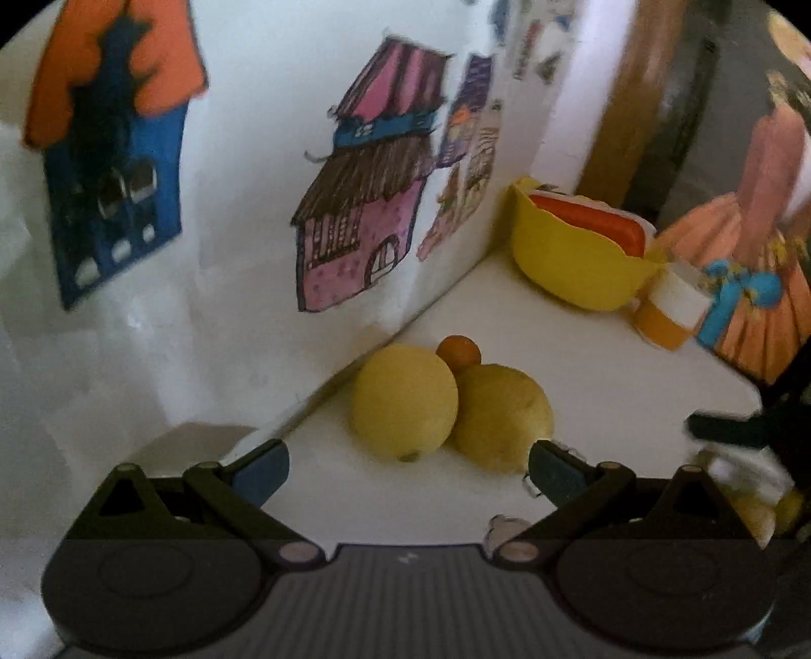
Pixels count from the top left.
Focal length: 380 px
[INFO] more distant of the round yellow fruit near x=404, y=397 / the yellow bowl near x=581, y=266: The yellow bowl
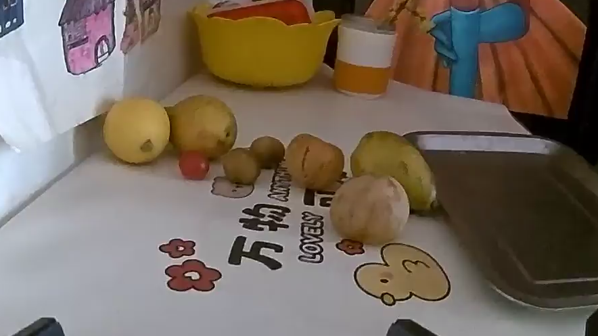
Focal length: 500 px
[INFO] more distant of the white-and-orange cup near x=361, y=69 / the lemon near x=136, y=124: The white-and-orange cup
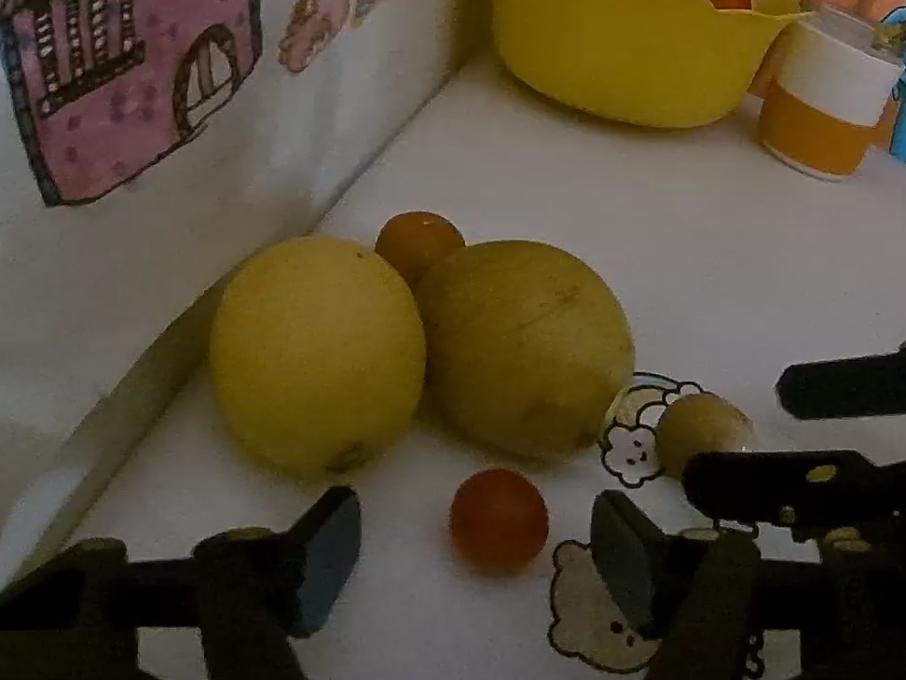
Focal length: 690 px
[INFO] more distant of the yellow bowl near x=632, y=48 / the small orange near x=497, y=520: The yellow bowl
